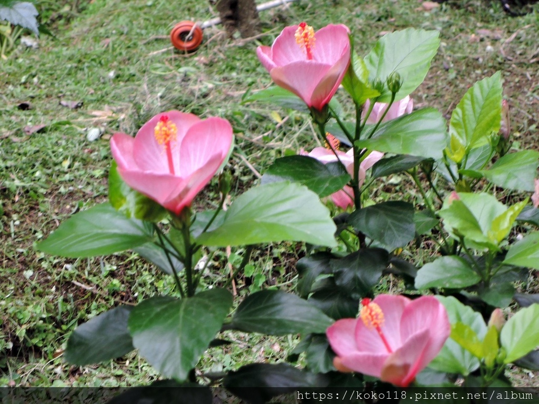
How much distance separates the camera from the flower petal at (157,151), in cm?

55.3 cm.

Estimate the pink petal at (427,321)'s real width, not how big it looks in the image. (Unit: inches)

1.5 in.

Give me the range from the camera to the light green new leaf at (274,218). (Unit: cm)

51.7 cm.

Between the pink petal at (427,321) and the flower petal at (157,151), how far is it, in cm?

20.9 cm.

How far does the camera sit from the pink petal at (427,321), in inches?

20.0 in.

